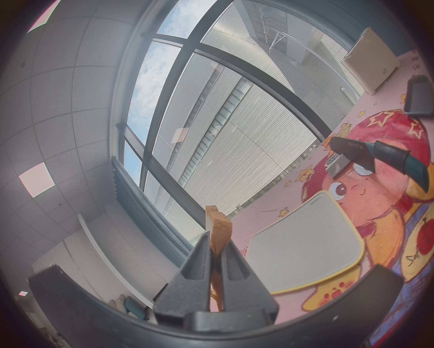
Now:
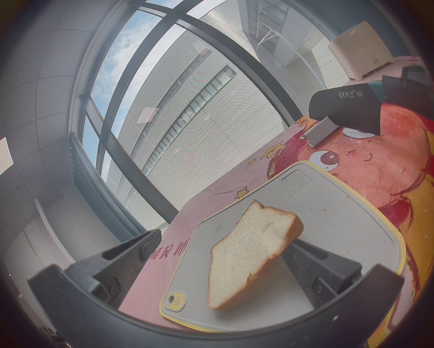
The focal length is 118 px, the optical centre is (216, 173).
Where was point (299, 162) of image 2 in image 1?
[322, 191]
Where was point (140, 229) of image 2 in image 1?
[181, 238]
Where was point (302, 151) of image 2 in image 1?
[325, 180]
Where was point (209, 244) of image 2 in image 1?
[265, 247]
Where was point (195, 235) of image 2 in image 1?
[252, 243]
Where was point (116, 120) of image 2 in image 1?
[154, 143]
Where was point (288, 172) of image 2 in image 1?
[314, 198]
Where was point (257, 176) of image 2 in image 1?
[294, 198]
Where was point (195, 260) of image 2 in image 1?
[258, 258]
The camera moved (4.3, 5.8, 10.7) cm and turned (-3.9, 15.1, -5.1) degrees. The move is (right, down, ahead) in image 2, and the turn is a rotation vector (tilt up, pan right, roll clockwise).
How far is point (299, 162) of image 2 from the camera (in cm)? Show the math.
Same point in image 1: (322, 191)
Lens distortion: too large to triangulate
Estimated depth: about 15.6 cm
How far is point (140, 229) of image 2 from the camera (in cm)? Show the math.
Same point in image 1: (181, 238)
Lens distortion: too large to triangulate
Estimated depth: about 126.8 cm
